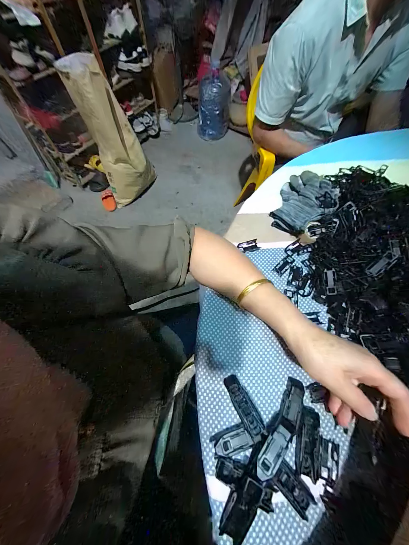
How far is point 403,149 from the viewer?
1.662 feet

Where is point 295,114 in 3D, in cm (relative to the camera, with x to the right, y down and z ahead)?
(35.0, -60.8, 71.0)

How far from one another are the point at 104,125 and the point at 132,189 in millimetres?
401

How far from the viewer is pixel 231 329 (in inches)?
11.08

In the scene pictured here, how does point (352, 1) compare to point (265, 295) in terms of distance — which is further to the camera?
point (352, 1)

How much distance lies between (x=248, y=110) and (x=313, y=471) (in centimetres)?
125.4

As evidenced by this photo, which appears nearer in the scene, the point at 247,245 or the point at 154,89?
the point at 247,245

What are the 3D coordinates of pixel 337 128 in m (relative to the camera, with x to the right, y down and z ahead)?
(0.571, -0.620, 0.795)

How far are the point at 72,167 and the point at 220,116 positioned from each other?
1.45 m

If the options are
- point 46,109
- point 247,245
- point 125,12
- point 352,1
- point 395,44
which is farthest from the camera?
point 125,12

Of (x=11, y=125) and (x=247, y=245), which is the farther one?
(x=11, y=125)

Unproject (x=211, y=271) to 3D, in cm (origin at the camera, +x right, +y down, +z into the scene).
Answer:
(1.1, -0.1, 27.8)

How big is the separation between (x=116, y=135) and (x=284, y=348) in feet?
4.76

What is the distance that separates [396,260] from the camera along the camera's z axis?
0.26m

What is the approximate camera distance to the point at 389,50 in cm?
58.1

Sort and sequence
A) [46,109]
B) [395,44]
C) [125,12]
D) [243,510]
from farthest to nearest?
[125,12]
[46,109]
[395,44]
[243,510]

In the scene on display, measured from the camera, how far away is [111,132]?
1.13 metres

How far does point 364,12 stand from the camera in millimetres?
499

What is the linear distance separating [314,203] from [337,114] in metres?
0.75

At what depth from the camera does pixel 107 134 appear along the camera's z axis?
1.14 m

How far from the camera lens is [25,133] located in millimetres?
1308

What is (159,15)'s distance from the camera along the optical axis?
158.5cm

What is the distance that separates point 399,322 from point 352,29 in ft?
2.66
